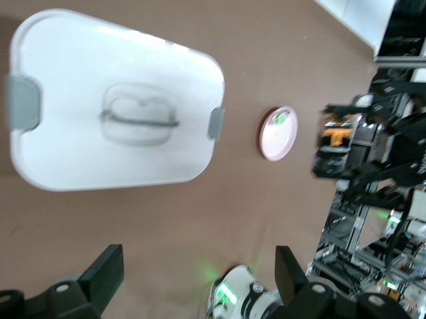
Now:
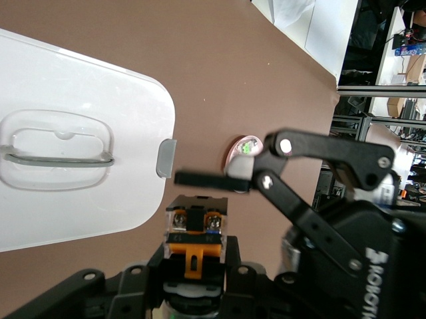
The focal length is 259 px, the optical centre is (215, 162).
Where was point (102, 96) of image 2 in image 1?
[170, 71]
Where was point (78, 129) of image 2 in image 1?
[153, 98]
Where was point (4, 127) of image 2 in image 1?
[107, 97]
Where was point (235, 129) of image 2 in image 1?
[270, 100]
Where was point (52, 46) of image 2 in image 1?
[137, 34]
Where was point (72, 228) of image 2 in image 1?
[147, 175]
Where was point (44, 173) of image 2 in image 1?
[130, 132]
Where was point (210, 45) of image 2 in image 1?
[250, 22]
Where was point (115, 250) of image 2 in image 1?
[168, 202]
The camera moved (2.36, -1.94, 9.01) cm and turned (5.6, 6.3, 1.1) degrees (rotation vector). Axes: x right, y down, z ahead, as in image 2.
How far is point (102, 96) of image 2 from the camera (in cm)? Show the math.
Match in image 1: (170, 71)
Lens distortion: small
With the camera's turn undone = (170, 71) rotated by (-5.6, -6.3, -1.1) degrees = (140, 98)
Disparity in x = 140 - 102 = 38 px
Pixels from centre = 140 - 215 = -75 px
Depth = (focal length * move right - pixels from centre * move ahead) / disparity = (259 * 2.36 - (-75) * 9.01) / 38 = (611.24 - (-675.75)) / 38 = 1286.99 / 38 = 33.9 cm
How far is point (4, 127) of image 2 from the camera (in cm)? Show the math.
Match in image 1: (107, 97)
Lens distortion: small
With the camera's turn undone = (107, 97) rotated by (-5.6, -6.3, -1.1) degrees = (73, 123)
Disparity in x = 73 - 4 = 69 px
Pixels from centre = 73 - 215 = -142 px
Depth = (focal length * move right - pixels from centre * move ahead) / disparity = (259 * 2.36 - (-142) * 9.01) / 69 = (611.24 - (-1279.42)) / 69 = 1890.66 / 69 = 27.4 cm
